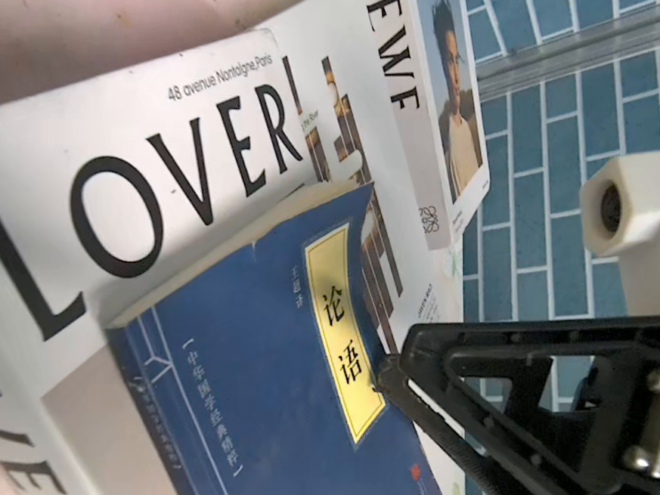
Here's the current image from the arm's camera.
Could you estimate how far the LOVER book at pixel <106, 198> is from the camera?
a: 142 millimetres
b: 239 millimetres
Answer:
a
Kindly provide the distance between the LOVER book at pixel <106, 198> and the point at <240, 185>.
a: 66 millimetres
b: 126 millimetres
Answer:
a
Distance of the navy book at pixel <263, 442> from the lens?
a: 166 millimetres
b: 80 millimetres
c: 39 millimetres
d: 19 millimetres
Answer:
a
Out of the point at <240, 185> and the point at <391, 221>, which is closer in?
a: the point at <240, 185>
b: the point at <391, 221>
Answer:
a
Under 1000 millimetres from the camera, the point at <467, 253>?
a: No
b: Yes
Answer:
b
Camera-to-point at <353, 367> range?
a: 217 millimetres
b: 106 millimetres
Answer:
a
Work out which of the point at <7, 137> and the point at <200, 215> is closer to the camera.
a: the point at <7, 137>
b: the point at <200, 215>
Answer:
a
